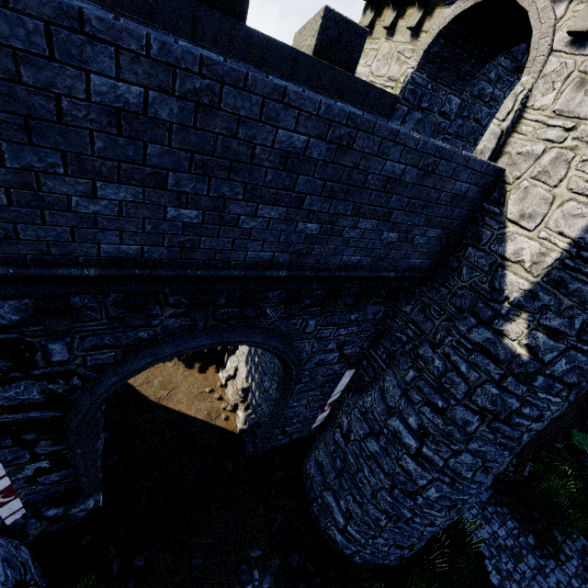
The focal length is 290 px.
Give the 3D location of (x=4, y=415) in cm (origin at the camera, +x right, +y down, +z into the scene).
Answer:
(-500, 210, 507)

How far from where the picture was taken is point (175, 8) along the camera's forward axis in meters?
5.09

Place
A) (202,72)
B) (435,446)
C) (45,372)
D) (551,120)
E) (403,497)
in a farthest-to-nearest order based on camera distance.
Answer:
(403,497) → (435,446) → (551,120) → (45,372) → (202,72)

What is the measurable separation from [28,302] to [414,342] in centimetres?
793

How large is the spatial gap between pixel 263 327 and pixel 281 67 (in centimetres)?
561

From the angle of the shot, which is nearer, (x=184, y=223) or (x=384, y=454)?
(x=184, y=223)

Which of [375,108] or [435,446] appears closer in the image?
[435,446]

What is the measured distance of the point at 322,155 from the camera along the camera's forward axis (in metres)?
4.01

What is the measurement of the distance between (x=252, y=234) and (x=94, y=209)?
1.92 m

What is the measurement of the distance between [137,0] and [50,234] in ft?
14.7

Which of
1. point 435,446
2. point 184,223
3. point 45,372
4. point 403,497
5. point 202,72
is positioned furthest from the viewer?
point 403,497

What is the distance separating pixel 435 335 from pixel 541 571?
35.8ft

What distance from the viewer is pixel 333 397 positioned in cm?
820

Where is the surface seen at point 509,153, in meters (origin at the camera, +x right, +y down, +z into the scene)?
(4.27, -2.78, 5.83)

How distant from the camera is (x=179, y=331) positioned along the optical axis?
555 cm

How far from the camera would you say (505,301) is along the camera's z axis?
19.5 feet

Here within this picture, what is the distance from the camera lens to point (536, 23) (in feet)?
17.5

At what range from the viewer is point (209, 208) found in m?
3.80

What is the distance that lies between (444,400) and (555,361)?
2263 mm

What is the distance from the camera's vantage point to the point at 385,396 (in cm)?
808

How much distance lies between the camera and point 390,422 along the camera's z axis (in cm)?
766

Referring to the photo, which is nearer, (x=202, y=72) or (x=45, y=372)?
(x=202, y=72)

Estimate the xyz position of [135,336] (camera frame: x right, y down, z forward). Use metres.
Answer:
(-2.80, 0.76, 5.20)
